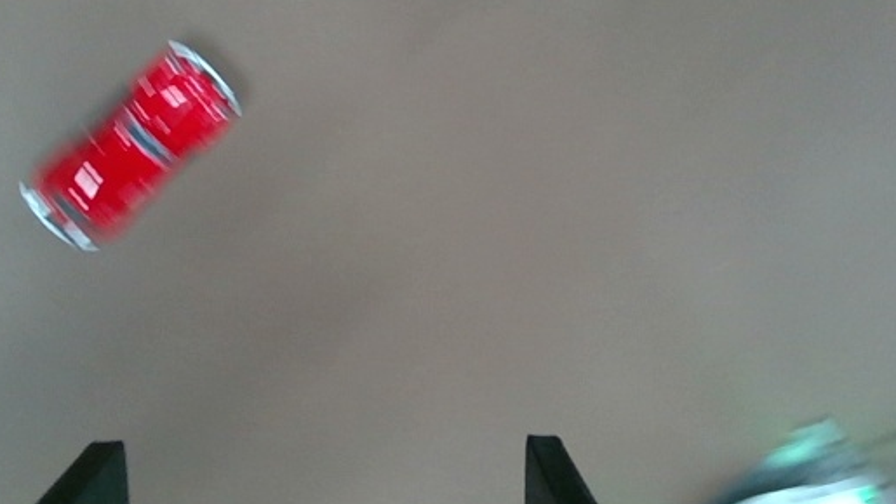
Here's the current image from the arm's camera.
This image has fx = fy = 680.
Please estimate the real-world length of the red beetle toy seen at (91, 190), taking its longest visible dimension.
around 119 mm
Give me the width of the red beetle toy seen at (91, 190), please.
around 41 mm
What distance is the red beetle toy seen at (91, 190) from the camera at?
around 330 mm
